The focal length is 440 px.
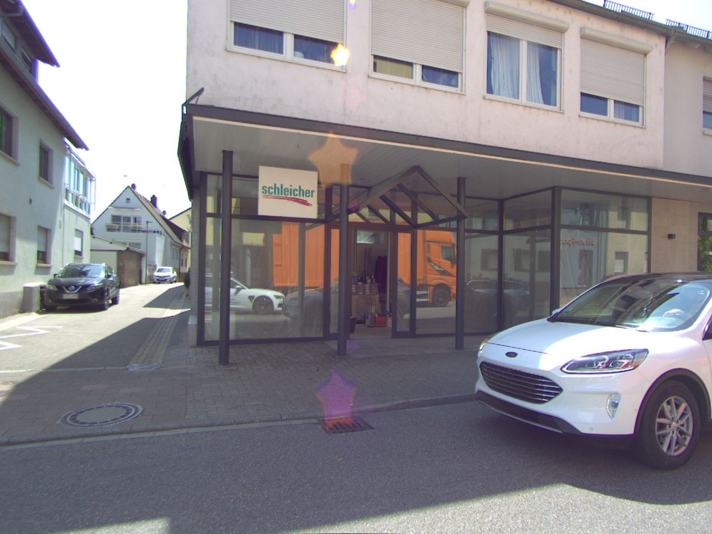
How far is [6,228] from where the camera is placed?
1299cm

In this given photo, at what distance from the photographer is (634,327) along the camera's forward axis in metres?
4.12

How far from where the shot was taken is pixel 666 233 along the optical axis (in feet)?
34.5

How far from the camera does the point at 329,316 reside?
9394mm

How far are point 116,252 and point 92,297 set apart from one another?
17.7 meters

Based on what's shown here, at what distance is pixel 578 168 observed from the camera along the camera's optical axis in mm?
8052

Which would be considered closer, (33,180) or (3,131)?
(3,131)

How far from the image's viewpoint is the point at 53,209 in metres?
17.1

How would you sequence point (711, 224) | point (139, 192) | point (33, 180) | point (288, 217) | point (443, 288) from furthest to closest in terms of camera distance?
point (139, 192)
point (33, 180)
point (711, 224)
point (443, 288)
point (288, 217)

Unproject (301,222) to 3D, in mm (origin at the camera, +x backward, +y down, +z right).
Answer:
(-9142, -894, -1131)

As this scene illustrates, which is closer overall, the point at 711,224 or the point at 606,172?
the point at 606,172

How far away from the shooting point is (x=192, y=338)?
331 inches

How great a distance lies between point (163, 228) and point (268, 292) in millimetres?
42461

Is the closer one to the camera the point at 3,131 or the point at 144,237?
the point at 3,131

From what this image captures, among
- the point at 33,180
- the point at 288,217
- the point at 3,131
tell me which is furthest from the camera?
the point at 33,180

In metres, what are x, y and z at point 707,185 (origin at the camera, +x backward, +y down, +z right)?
(-9.48, -1.67, 7.54)

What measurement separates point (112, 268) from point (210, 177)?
25047 millimetres

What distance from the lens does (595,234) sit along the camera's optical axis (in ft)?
31.8

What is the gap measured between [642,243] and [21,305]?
696 inches

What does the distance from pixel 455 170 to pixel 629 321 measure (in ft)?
15.1

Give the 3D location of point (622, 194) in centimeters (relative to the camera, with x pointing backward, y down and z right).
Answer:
(-1010, -160, 611)

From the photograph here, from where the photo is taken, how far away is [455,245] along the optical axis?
8572 mm

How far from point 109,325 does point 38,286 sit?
20.4ft
